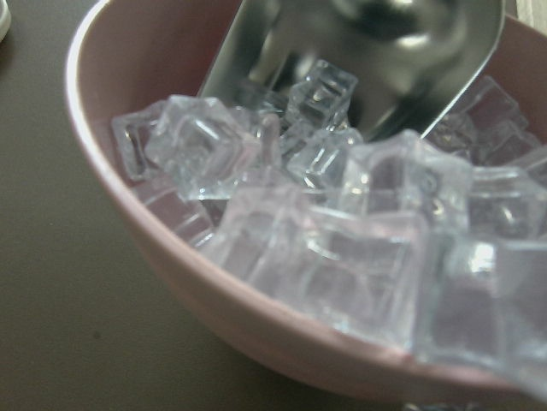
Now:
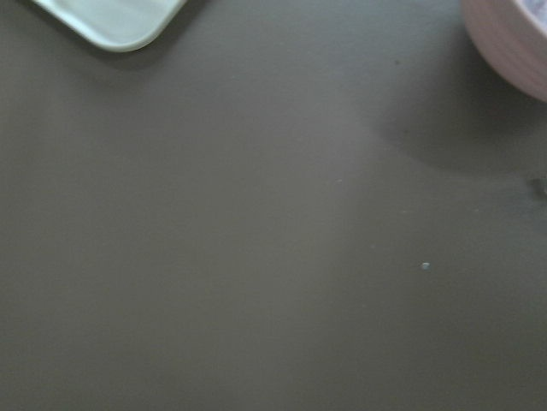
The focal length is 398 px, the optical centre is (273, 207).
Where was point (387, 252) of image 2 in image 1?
out of view
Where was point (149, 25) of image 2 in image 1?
out of view
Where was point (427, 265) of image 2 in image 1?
out of view
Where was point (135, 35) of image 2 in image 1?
out of view
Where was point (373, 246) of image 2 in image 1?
out of view
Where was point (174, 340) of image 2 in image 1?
out of view
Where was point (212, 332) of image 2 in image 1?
out of view
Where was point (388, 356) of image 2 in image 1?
out of view
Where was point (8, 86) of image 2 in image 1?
out of view
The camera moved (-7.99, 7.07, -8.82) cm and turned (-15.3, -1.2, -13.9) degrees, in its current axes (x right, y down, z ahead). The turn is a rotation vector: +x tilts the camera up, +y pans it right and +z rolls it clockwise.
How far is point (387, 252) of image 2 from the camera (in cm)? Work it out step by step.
Same point in image 1: out of view, so can't triangulate
Depth by eye ≈ 27.1 cm
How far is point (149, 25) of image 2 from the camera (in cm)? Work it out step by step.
Same point in image 1: out of view, so can't triangulate
Depth by eye ≈ 28.1 cm
